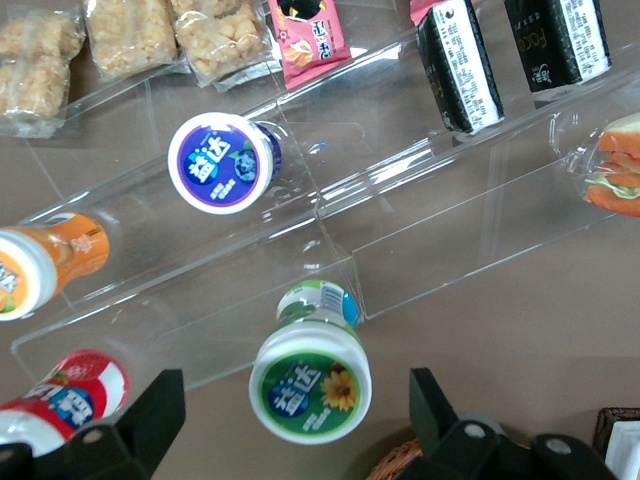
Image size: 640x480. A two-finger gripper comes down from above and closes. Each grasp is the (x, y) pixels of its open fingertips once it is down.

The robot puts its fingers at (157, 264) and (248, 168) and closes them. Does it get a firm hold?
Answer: No

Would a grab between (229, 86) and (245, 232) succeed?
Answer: Yes

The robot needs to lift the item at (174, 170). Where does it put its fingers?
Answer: [[217, 98], [247, 221]]

